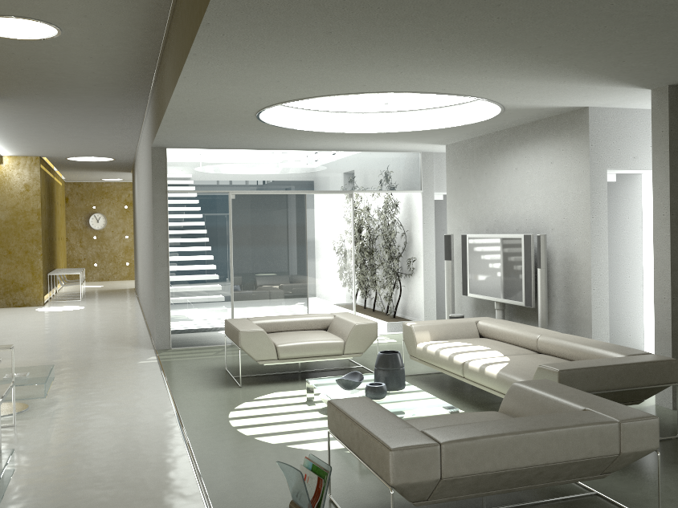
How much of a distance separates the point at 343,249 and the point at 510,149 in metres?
3.04

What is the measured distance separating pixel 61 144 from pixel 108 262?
10.6 metres

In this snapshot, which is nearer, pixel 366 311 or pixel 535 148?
pixel 535 148

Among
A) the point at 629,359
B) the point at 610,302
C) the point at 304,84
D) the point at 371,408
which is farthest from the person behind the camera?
the point at 610,302

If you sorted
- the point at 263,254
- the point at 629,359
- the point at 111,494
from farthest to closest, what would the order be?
the point at 263,254, the point at 629,359, the point at 111,494

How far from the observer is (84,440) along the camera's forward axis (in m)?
5.42

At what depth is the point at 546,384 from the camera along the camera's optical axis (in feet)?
14.3

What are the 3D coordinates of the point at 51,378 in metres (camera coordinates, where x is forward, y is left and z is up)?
(6.70, 2.67, -1.16)

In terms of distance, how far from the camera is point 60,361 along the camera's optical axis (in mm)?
8839

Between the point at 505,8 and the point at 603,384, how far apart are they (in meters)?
2.69

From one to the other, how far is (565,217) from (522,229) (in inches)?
32.1

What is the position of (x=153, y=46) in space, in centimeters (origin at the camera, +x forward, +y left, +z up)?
(662, 172, 194)

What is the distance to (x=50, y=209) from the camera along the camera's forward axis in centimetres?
1791

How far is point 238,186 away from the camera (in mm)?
9820

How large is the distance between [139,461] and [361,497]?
5.45 ft

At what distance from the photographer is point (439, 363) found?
659 cm

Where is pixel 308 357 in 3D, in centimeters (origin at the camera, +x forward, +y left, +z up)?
(734, 31, -106)

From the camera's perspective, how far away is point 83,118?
1070 cm

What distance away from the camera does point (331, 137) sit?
8812 millimetres

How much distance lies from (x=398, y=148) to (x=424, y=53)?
5458 millimetres

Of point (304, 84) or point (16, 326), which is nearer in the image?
point (304, 84)

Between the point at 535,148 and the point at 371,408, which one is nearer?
the point at 371,408

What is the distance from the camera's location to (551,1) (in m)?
3.59
